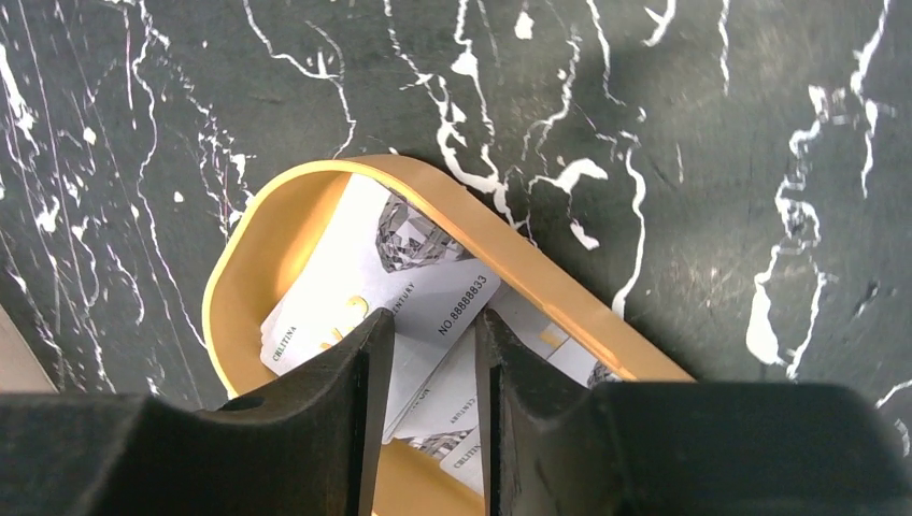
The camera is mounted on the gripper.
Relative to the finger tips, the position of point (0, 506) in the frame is lower.
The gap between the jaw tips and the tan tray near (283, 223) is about 59 mm.
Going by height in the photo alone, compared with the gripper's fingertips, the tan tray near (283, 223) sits higher.
